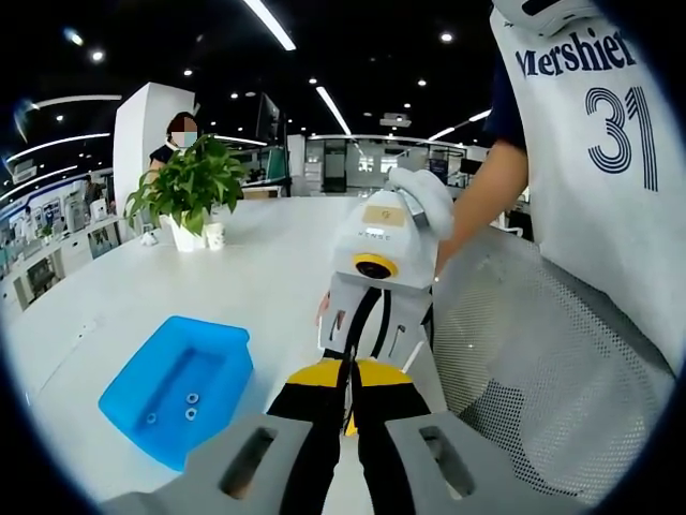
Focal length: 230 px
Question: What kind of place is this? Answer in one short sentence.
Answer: It is a large indoor office or lab space with a dark ceiling and bright lights.

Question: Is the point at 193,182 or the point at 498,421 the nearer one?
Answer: the point at 498,421

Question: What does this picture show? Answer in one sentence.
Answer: A gripper's jaws reach over a white table holding a blue tray with small rings in it and a leafy potted plant, while a person in a white number 31 jersey holds another gripper device.

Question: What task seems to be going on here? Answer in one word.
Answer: Gripping

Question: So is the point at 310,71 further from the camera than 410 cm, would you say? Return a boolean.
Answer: false

